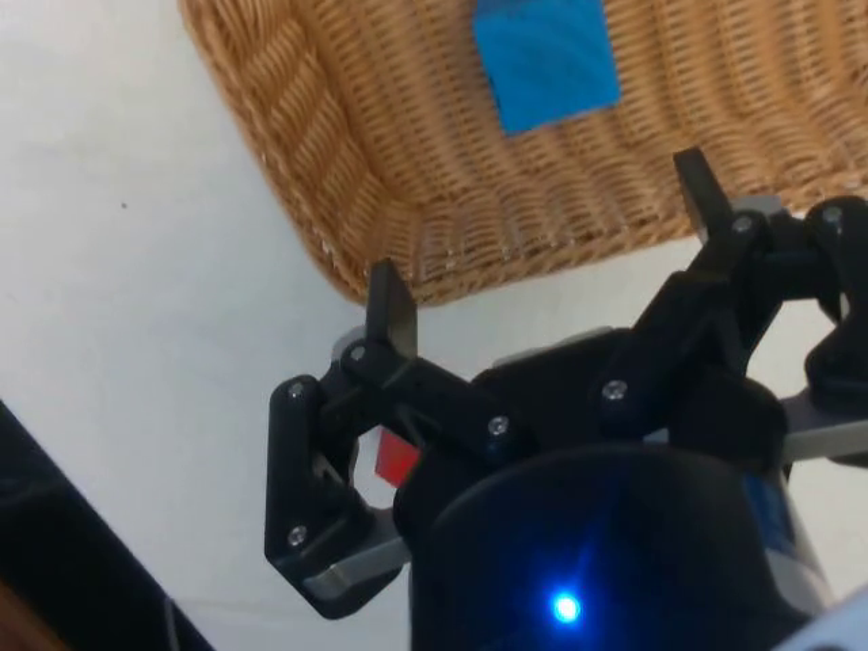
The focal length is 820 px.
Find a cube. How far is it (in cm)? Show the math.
Position in the image: (545, 58)
Edge pixels: (483, 70), (609, 43)
Span in pixels = sqrt((609 - 483)^2 + (70 - 43)^2) = 129 px
Actual span ≈ 4.8 cm
Distance from the camera = focal length * actual span / span in pixels = 820 * 4.8 / 129 = 30.5 cm
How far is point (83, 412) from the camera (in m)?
0.573
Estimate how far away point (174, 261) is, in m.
0.484
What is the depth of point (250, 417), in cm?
56.3
